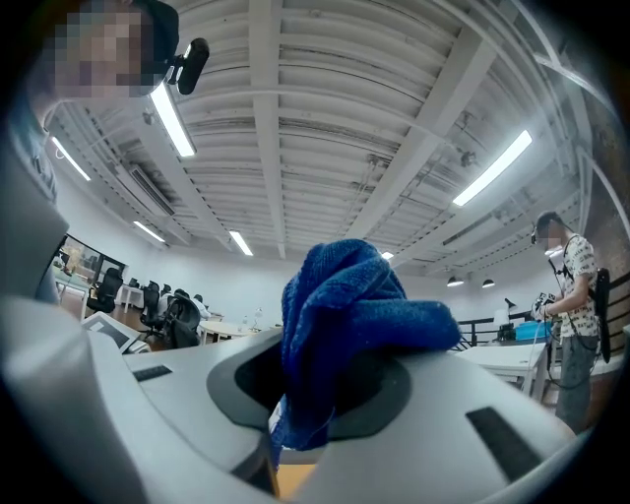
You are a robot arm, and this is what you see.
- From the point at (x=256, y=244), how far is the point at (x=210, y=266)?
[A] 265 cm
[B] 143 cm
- [B]
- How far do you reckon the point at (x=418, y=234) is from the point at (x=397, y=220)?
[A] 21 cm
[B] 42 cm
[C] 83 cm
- [C]
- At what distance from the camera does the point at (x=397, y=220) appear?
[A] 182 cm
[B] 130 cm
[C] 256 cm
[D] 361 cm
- [C]
